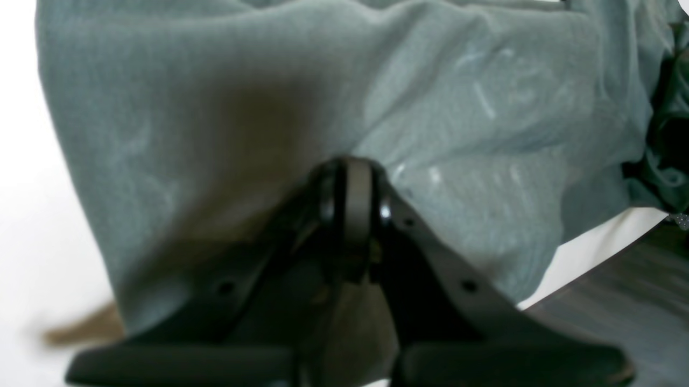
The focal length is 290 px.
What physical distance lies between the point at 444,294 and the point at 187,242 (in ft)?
0.28

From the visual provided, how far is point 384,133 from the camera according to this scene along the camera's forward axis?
0.401 ft

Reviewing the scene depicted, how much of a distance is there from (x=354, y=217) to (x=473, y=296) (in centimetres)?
4.2

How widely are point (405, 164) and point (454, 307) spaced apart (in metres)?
0.08

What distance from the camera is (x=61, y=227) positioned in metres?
0.08

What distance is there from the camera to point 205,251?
0.334 feet

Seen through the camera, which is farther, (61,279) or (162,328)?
(61,279)

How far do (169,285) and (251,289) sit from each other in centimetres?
5.2

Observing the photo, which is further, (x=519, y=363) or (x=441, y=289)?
(x=441, y=289)

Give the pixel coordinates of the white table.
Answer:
[32,214]

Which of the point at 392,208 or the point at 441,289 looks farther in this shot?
the point at 392,208

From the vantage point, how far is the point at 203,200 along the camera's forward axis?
0.322ft

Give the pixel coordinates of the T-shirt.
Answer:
[268, 107]

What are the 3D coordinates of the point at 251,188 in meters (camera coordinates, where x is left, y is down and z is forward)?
(0.035, -0.003, 0.105)

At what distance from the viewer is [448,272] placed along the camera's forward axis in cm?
7.0

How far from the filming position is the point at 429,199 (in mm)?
139

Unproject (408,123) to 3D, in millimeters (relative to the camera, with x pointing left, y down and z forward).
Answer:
(-25, -31, 126)

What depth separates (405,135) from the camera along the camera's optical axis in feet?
0.42

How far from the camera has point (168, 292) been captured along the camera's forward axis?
9.8 centimetres
